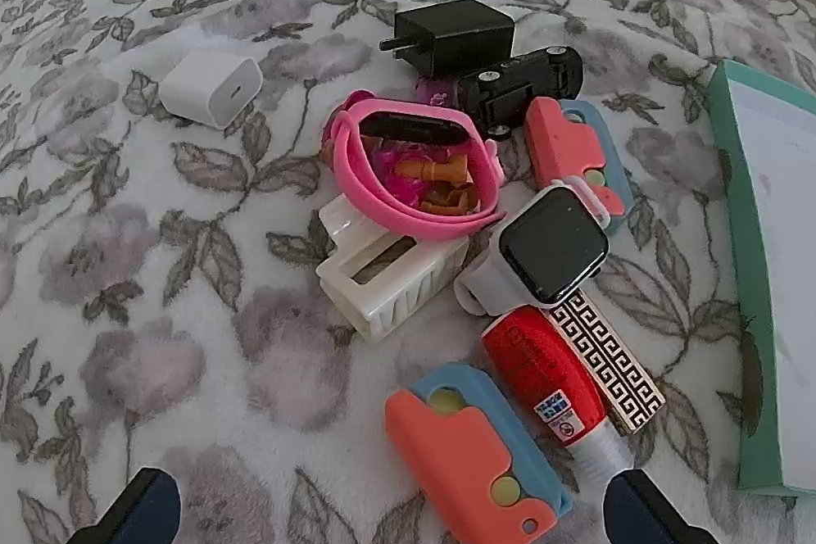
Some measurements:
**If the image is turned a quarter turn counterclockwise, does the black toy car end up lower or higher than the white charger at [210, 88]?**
higher

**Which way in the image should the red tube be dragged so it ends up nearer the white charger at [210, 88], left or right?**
left

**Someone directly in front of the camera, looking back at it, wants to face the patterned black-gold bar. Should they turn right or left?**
left

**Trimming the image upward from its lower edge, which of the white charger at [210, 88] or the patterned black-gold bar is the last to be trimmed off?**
the white charger

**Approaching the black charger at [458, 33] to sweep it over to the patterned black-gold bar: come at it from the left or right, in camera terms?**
left

